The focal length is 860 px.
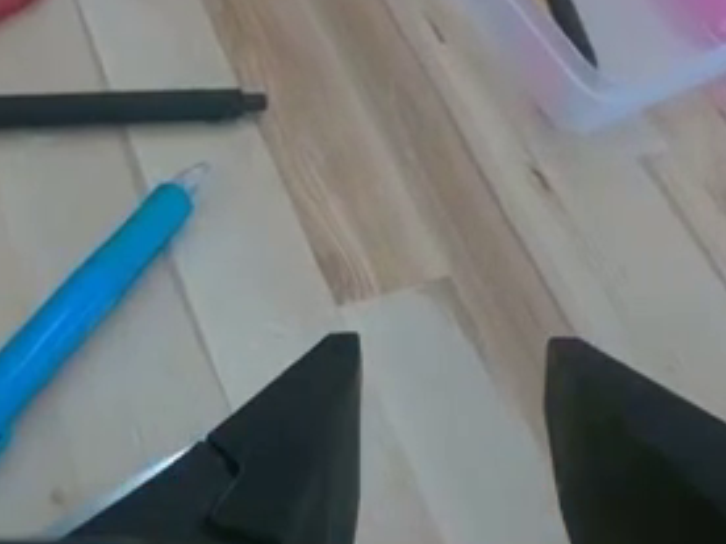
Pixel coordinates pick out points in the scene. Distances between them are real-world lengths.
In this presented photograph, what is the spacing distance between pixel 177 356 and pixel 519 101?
0.18 m

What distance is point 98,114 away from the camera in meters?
0.27

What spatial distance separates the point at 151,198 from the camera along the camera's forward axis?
0.845 feet

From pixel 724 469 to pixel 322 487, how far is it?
0.03m

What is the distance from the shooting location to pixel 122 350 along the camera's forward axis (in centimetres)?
24.0

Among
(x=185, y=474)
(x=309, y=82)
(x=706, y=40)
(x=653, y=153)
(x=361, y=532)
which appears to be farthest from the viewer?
(x=706, y=40)

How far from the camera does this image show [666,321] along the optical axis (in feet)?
1.02

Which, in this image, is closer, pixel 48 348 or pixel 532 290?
pixel 48 348

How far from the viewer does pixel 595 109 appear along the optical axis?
321 mm

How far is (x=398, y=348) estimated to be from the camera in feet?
0.88

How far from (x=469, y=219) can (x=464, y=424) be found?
0.253ft

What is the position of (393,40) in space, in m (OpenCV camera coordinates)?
(0.012, -0.093, 0.337)

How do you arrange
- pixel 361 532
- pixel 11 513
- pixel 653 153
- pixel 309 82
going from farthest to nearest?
pixel 653 153 → pixel 309 82 → pixel 361 532 → pixel 11 513

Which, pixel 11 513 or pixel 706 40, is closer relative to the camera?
pixel 11 513

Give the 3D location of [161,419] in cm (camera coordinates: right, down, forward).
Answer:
(-5.4, 4.0, 23.5)

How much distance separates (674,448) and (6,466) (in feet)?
0.61

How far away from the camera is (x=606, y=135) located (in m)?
0.35

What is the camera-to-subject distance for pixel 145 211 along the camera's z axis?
25.4 centimetres

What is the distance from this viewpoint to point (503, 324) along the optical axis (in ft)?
0.94

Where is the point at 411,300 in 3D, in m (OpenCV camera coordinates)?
(0.016, 0.009, 0.279)

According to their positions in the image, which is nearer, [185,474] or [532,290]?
[185,474]

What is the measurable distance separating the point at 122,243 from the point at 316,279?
0.06 meters

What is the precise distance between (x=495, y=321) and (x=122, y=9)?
0.17 m
